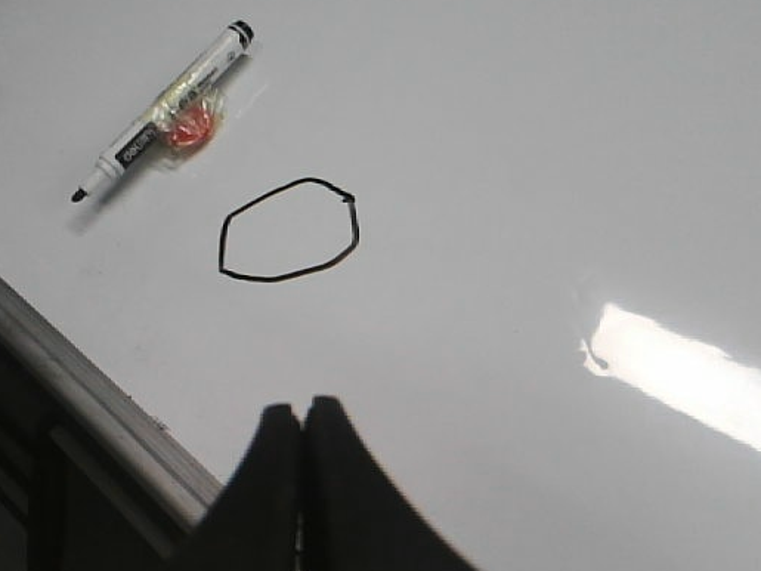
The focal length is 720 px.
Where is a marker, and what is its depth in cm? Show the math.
Position in the image: (216, 59)
Edge pixels: (73, 200), (249, 27)
Size in the image = √((249 − 73)² + (200 − 27)²) = 247 px
Actual size ≈ 13.9 cm
Distance = focal length × actual size / size in the image = 720 × 13.9 / 247 = 40.5 cm
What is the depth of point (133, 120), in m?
0.429
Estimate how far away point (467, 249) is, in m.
0.334
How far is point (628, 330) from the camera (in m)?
0.297
